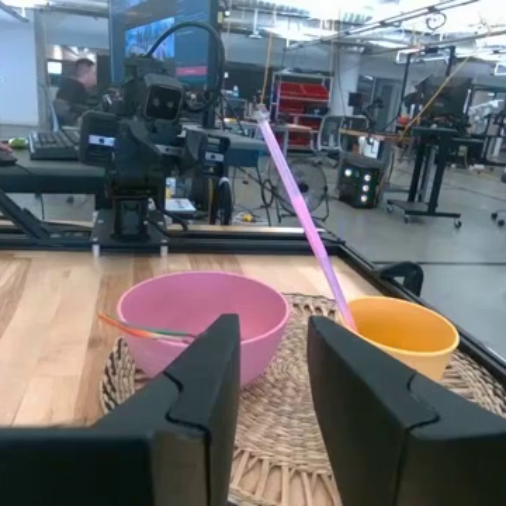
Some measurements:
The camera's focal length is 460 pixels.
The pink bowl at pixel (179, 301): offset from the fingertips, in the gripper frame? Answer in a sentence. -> The TCP reaches the pink bowl at pixel (179, 301) after a tool-frame translation of 0.065 m left, 0.152 m down and 0.320 m forward.
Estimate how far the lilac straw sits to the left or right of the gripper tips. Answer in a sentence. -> Measured sideways from the fingers, the position of the lilac straw is 0.050 m right.
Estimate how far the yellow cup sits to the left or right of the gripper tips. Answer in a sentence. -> Measured sideways from the fingers, the position of the yellow cup is 0.115 m right.
